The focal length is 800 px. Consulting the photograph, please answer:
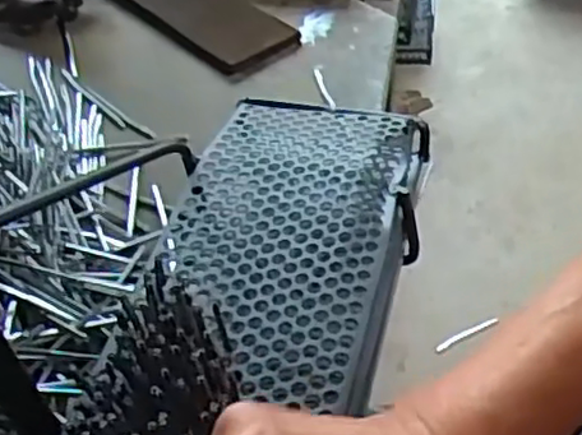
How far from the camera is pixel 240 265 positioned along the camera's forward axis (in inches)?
18.94

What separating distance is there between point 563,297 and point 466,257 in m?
0.92

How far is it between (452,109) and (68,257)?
0.97m

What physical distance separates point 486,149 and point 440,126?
0.09 metres

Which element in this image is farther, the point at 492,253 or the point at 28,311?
the point at 492,253

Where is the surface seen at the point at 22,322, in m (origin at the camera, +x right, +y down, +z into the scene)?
(-0.182, 0.071, 0.554)

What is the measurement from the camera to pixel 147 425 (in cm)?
37.7

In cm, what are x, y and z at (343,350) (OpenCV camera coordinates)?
(2.9, 7.3, 43.9)

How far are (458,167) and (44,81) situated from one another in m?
0.79

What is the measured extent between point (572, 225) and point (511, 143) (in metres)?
0.20

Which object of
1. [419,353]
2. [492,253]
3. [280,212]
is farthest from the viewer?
[492,253]

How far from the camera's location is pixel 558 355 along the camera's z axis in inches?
11.96

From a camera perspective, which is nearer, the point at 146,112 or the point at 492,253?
the point at 146,112

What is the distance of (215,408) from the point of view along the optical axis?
37.8 cm

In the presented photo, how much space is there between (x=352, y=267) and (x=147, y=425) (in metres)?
0.16

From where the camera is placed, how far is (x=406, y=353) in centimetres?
110.7

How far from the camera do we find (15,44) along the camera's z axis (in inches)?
30.86

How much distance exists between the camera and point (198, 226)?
0.51m

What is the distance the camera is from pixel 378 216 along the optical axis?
50.3 cm

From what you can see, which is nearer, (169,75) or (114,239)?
(114,239)

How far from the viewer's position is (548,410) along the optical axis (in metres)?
0.30

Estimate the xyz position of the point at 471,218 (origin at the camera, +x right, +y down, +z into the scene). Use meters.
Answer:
(0.293, 0.002, 1.278)

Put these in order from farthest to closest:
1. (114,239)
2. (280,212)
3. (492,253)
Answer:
1. (492,253)
2. (114,239)
3. (280,212)
